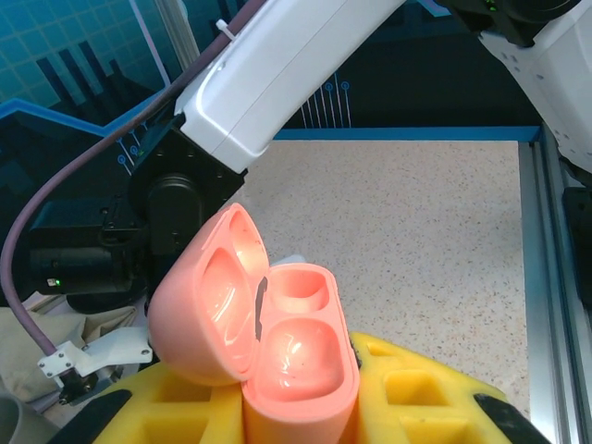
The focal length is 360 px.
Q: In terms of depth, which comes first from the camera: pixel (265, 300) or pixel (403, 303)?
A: pixel (265, 300)
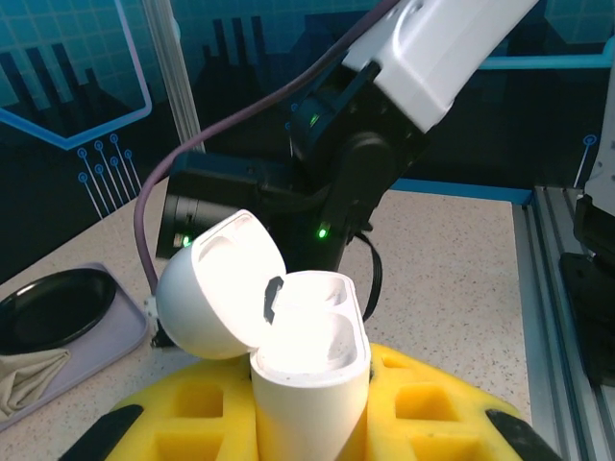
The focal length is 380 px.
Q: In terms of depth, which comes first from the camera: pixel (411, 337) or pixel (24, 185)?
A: pixel (411, 337)
